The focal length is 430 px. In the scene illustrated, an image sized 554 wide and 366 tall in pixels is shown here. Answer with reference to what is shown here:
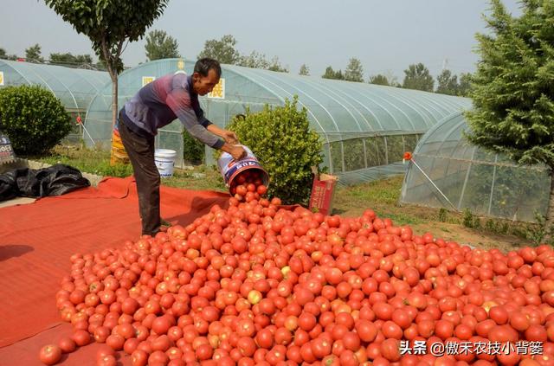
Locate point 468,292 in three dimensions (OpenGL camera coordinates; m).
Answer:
(1.36, -0.78, -3.04)

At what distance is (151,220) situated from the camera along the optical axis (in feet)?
17.0

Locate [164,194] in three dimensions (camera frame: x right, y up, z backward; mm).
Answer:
(-1933, -194, -7379)

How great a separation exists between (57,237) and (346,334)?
441 cm

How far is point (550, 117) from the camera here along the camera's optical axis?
5914mm

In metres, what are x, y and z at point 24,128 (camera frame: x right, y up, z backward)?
(-7.49, 1.62, -12.70)

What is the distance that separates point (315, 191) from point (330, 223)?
3.09 m

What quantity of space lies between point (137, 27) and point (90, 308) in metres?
9.17

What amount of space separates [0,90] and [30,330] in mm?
12521

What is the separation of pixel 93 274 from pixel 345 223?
2.42 metres

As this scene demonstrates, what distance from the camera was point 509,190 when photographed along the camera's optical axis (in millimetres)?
9297

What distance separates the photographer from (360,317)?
2.79m

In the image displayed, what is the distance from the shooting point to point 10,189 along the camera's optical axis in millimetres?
7488

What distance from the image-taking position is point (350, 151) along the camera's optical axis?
514 inches

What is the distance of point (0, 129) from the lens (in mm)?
9828

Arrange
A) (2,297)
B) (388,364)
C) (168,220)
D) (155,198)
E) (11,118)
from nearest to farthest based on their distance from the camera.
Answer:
(388,364), (2,297), (155,198), (168,220), (11,118)

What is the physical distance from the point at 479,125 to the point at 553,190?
4.91 feet

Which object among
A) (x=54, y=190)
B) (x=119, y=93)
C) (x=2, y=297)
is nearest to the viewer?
(x=2, y=297)

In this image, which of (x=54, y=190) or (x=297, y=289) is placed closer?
(x=297, y=289)

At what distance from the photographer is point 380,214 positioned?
891cm

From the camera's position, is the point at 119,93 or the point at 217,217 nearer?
the point at 217,217

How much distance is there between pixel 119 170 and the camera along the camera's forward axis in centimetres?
997
